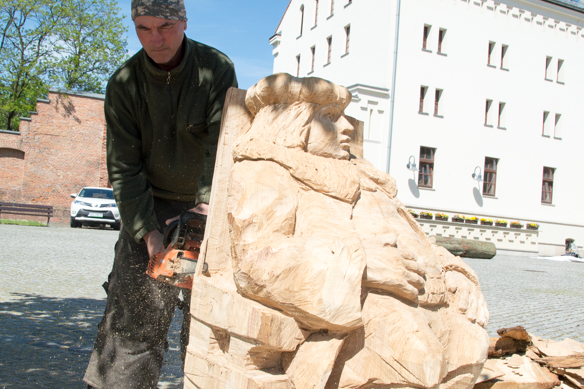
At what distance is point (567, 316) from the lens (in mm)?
7359

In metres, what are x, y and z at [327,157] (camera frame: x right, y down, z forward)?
(0.13, -0.13, 2.11)

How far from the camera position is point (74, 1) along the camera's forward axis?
2954 cm

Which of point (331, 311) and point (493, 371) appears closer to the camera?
point (331, 311)

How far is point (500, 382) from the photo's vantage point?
3922 millimetres

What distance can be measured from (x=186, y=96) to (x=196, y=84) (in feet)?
0.25

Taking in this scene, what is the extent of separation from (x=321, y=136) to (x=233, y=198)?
1.37 ft

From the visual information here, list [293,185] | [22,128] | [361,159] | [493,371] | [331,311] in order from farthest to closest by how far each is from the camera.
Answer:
[22,128] > [493,371] > [361,159] > [293,185] > [331,311]

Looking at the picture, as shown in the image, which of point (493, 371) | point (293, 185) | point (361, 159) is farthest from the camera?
point (493, 371)

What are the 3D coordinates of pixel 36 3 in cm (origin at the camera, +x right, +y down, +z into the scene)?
(-1280, -956, 2893)

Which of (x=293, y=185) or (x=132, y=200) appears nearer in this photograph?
(x=293, y=185)

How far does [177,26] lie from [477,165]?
69.8ft

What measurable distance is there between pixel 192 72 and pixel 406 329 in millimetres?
1616

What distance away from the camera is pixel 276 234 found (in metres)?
1.79

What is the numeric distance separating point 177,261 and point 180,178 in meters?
0.77

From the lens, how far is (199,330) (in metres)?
1.96

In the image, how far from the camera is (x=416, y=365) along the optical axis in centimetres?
164

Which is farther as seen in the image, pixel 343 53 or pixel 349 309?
pixel 343 53

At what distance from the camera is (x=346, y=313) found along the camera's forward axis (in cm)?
158

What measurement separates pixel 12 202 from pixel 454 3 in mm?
18747

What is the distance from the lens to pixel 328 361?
5.39 ft

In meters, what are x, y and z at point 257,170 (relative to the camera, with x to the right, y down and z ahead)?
(-0.11, -0.08, 1.92)

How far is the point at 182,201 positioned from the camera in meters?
3.07
